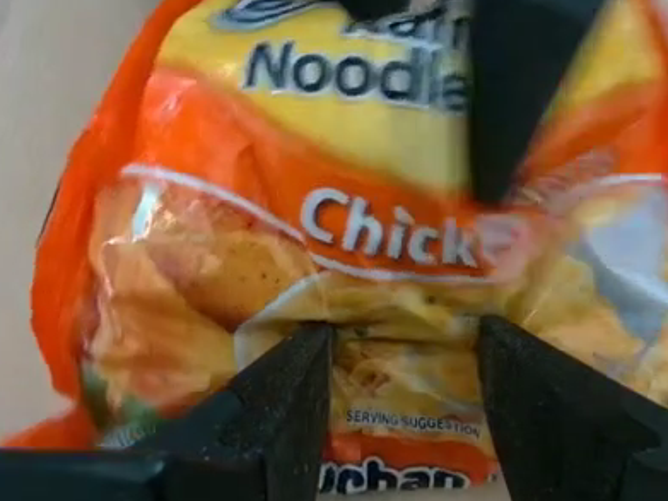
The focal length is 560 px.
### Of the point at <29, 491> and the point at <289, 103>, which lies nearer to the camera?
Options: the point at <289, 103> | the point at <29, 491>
the point at <29, 491>

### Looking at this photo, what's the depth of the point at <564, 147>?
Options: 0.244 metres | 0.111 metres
0.111 metres

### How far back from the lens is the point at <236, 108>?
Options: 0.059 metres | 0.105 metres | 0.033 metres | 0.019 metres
0.105 metres

